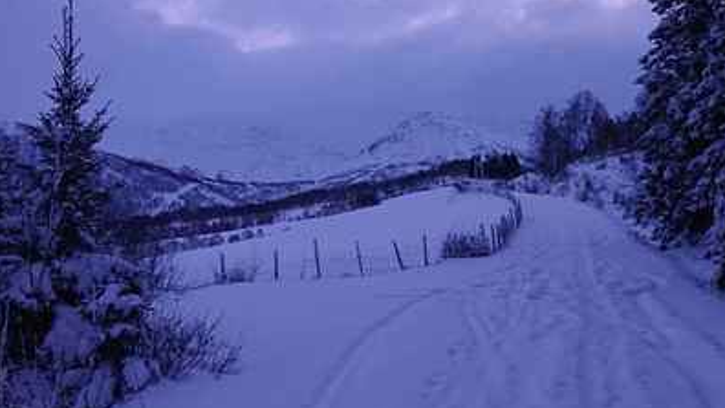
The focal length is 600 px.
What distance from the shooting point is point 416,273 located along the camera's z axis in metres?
19.5

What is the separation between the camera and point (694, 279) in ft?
56.2

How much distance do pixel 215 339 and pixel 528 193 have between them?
72.0 metres

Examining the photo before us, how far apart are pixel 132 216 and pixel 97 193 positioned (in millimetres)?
3052

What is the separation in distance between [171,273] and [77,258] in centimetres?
313

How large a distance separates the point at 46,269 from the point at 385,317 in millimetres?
6601

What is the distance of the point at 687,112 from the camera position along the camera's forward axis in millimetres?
20877

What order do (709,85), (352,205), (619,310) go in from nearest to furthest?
1. (619,310)
2. (709,85)
3. (352,205)

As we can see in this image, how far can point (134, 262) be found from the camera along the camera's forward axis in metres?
9.00

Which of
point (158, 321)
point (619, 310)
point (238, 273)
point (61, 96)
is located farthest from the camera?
point (238, 273)

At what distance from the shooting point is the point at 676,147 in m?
21.6

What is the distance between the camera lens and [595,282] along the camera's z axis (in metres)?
16.1

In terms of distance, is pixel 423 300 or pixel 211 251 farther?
pixel 211 251

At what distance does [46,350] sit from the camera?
7208mm

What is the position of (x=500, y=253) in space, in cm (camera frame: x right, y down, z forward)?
(520, 184, 2450)

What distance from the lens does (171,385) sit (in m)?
8.33

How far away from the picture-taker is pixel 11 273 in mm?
7380

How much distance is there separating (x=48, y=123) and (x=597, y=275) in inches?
576

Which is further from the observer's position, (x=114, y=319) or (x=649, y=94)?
(x=649, y=94)

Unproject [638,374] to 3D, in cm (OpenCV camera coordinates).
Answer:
(326, 202, 800)

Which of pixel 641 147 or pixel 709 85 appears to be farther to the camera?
pixel 641 147

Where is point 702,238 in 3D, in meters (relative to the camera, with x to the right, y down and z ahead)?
(11.19, 1.05, 22.02)

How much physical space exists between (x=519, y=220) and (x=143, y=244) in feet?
100
